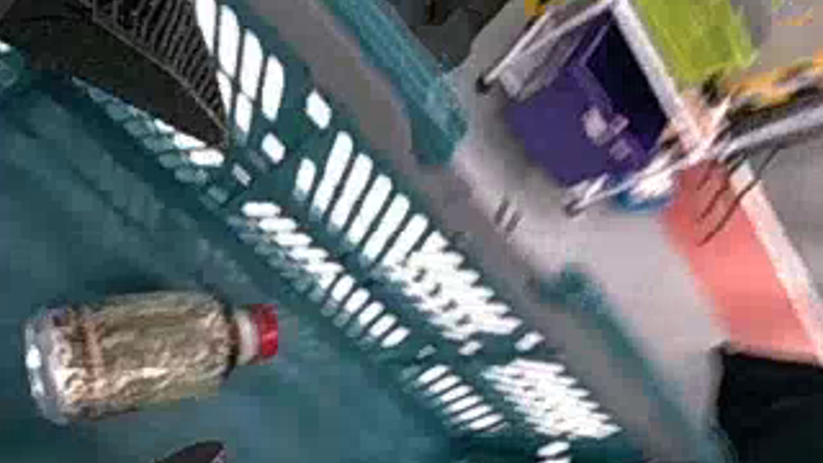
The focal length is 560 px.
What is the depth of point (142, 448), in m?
0.36
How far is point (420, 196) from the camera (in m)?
0.27
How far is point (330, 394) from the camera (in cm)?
45.0
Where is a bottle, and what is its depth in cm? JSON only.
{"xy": [137, 351], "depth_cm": 30.2}
